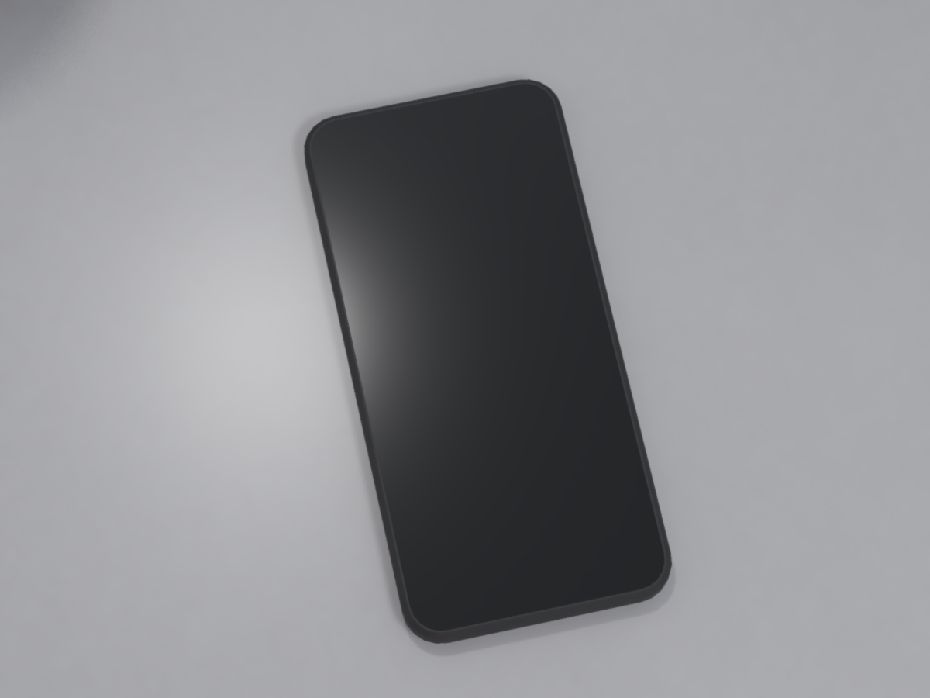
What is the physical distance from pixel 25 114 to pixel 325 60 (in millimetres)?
83

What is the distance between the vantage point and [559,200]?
790 mm

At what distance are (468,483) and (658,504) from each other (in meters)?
0.049

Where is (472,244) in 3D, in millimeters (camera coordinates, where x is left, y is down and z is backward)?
(-2, -28, -786)

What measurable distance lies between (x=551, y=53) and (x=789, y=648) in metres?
0.175

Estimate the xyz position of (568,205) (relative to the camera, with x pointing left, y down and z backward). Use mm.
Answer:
(-28, -38, -790)

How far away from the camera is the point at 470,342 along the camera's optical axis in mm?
778

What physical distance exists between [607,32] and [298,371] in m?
0.128

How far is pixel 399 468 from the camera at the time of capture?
76.7cm

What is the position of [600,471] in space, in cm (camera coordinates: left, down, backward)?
(-3.5, 3.2, -76.8)

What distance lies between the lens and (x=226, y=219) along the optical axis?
2.610 feet

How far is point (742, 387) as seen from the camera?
78.4 centimetres

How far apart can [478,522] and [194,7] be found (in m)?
0.166

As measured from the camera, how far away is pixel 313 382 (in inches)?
30.79

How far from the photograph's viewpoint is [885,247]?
2.612 feet

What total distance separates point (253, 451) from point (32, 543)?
0.062 metres

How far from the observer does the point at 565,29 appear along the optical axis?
81.4 cm

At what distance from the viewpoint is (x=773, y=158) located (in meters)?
0.803
